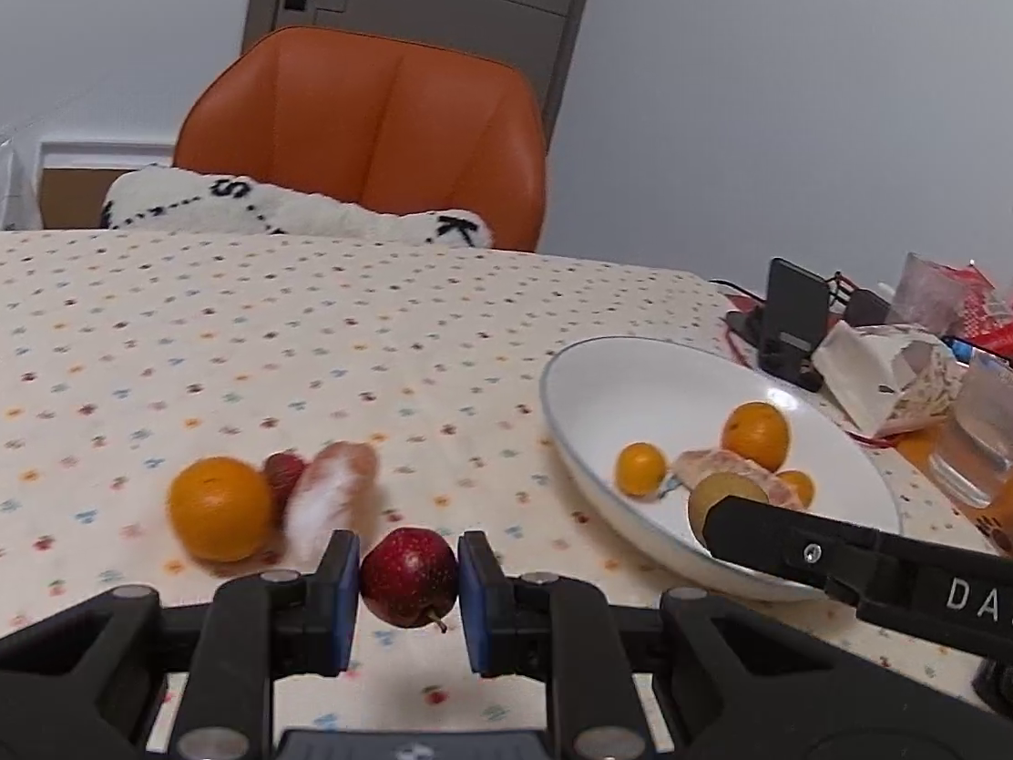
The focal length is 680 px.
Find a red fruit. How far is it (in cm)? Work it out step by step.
Pixel: (411, 573)
Endpoints: (409, 528), (409, 627)
Apparent span = 627 − 528 = 99 px
Physical span ≈ 2.2 cm
Depth = focal length × physical span ÷ apparent span = 680 × 2.2 ÷ 99 = 15.1 cm
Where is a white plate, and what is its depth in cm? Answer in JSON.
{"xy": [608, 392], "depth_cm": 37.4}
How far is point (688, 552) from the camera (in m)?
0.24
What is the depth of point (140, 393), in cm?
32.1
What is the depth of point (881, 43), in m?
0.83
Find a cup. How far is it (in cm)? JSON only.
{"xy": [977, 425], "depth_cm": 38.6}
